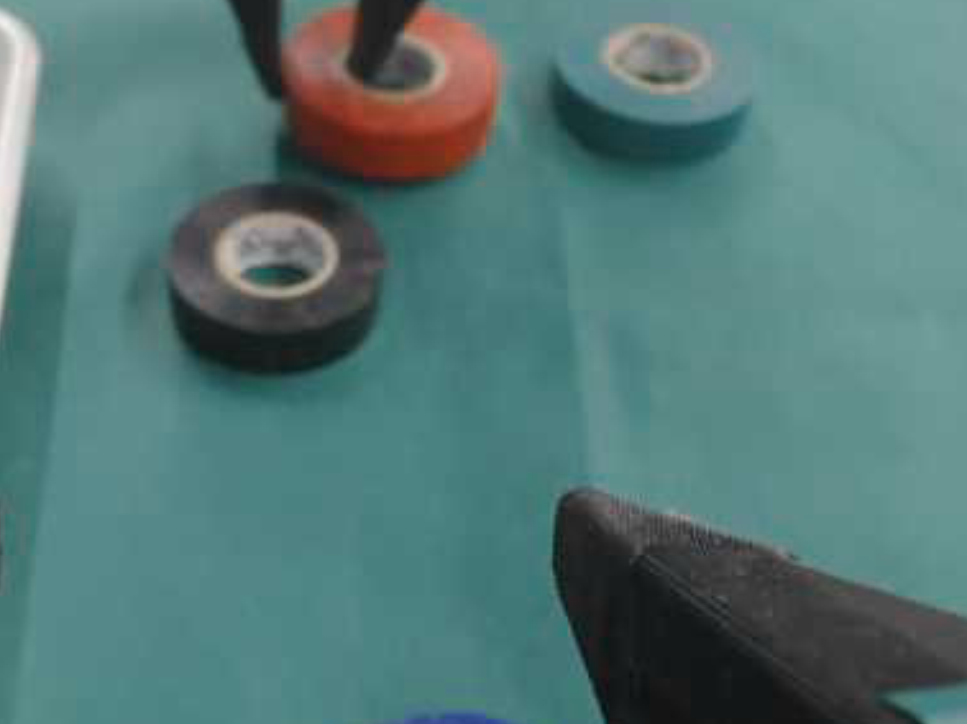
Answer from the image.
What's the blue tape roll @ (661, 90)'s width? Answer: I'd say 2.6 inches.
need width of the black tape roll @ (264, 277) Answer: Something like 2.5 inches.
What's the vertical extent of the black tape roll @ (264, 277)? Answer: It stands 0.7 inches high.
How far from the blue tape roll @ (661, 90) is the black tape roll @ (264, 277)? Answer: 6.3 inches or so.
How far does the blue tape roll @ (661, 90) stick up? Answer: I'd say 0.6 inches.
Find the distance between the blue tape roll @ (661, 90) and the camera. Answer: Roughly 21.9 inches from the viewpoint.
